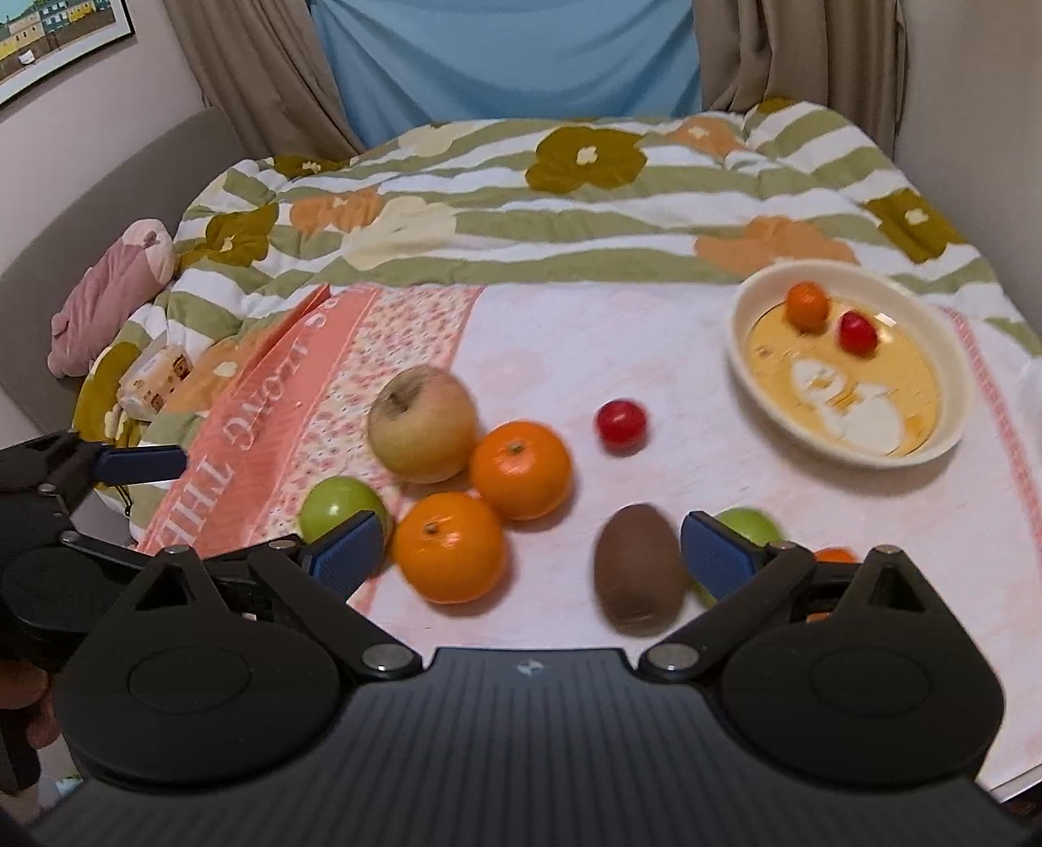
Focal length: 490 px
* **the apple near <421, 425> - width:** 7 centimetres
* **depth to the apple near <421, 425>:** 28 centimetres
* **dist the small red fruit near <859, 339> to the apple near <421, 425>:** 32 centimetres
